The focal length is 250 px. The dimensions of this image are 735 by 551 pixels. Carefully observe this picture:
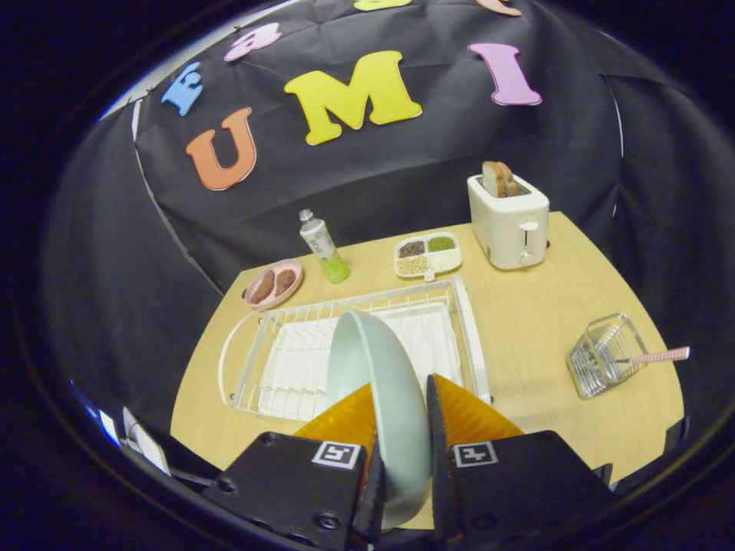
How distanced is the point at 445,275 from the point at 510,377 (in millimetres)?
298

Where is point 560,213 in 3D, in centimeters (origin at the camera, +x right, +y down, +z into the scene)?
(60.7, -24.1, 59.2)

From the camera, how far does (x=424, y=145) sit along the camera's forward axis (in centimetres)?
60.2

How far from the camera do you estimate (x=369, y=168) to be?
2.199 ft

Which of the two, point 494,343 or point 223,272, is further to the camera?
point 223,272

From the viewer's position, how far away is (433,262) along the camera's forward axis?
557 millimetres

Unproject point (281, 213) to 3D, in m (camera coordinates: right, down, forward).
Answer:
(-0.303, -0.240, 0.790)

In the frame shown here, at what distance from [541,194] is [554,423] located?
0.445m

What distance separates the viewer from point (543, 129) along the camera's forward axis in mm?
477

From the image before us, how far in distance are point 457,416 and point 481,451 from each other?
33 mm

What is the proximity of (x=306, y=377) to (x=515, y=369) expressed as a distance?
0.346 m

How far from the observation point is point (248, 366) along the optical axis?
0.394 meters

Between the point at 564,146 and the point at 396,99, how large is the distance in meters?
0.561

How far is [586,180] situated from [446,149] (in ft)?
1.751

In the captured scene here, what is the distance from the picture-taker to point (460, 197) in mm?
691

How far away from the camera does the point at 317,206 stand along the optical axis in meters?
0.765

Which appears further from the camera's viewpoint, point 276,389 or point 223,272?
point 223,272

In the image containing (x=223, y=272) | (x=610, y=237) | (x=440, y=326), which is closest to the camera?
(x=440, y=326)

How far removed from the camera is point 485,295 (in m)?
0.434

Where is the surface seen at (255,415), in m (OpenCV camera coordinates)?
(-0.234, 0.300, 0.362)

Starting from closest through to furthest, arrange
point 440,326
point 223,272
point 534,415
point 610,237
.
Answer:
point 534,415
point 440,326
point 610,237
point 223,272

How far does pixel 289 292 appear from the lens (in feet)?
2.105

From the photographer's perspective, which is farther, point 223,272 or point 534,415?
point 223,272
